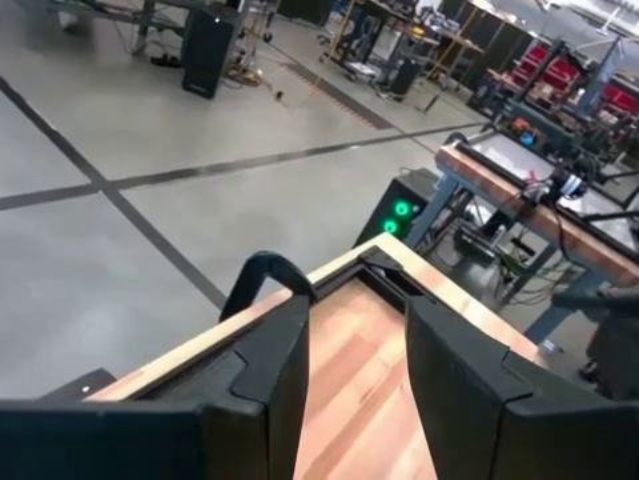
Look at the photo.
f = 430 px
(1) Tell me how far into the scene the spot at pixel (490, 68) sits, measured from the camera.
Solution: 5896 mm
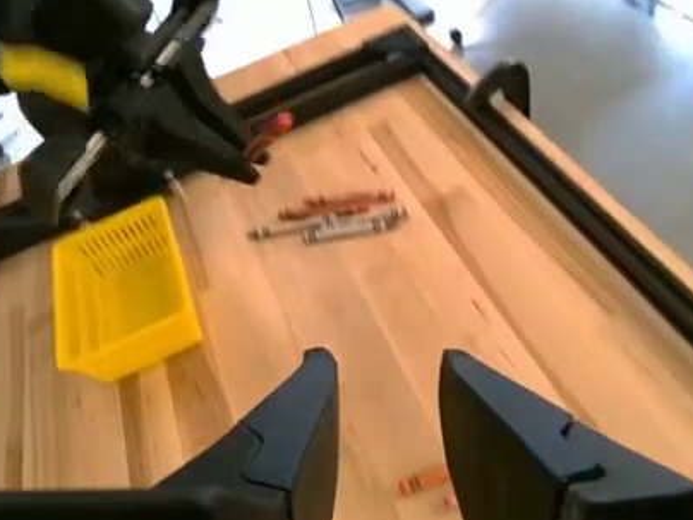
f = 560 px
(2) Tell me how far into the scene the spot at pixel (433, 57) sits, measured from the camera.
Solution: 640 mm
